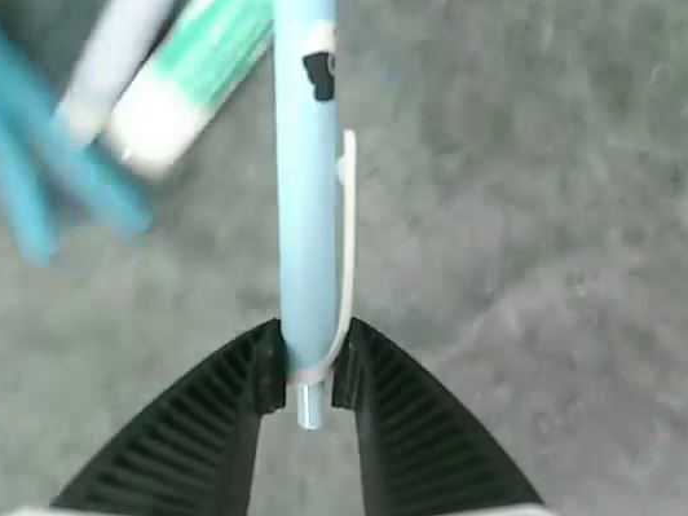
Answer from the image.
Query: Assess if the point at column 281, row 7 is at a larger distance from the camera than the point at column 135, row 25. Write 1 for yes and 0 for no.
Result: 0
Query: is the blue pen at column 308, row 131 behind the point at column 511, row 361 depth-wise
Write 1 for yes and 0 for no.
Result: 0
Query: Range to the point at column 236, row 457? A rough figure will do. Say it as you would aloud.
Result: four inches
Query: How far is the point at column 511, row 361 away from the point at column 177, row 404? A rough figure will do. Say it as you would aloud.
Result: five inches
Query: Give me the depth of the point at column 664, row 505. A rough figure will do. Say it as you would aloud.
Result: nine inches
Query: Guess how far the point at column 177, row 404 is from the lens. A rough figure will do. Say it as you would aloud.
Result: four inches
